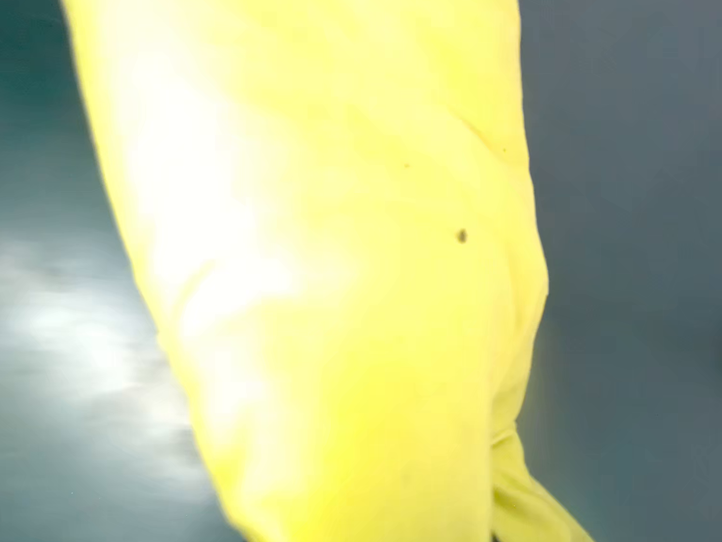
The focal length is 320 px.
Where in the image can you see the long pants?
(341, 231)

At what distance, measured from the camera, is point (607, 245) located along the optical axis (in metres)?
0.188

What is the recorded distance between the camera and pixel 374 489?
0.071m

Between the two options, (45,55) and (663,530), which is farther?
(663,530)

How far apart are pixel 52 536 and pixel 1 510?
0.071 feet

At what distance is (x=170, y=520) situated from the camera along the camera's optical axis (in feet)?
0.487

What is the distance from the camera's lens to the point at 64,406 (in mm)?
130

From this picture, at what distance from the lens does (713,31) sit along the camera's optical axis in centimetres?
18.6

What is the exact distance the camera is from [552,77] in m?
0.164

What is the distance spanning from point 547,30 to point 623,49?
5.0cm

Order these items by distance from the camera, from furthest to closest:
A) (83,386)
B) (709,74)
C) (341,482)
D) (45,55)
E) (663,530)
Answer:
1. (663,530)
2. (709,74)
3. (83,386)
4. (45,55)
5. (341,482)

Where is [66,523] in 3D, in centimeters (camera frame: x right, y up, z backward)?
(-12.5, -10.0, -13.7)

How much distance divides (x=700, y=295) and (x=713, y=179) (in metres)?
0.068

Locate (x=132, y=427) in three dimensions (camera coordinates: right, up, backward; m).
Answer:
(-0.098, -0.062, -0.138)

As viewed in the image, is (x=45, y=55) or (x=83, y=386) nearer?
(x=45, y=55)

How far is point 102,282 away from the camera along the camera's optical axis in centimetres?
12.7

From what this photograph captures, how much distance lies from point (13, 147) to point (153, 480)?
0.135m

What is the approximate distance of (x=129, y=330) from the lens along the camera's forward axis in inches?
5.20
